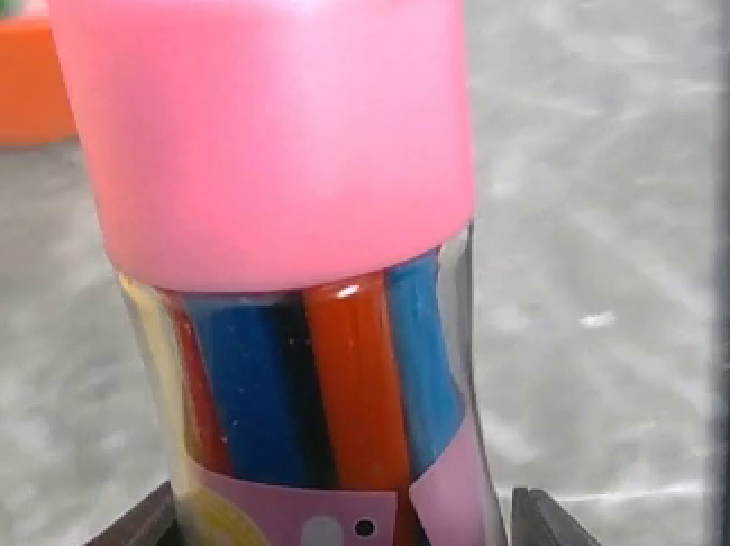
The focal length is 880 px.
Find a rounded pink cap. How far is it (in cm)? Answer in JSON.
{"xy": [270, 106], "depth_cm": 7.8}
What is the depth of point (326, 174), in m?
0.08
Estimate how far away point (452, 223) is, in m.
0.09
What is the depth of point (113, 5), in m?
0.08
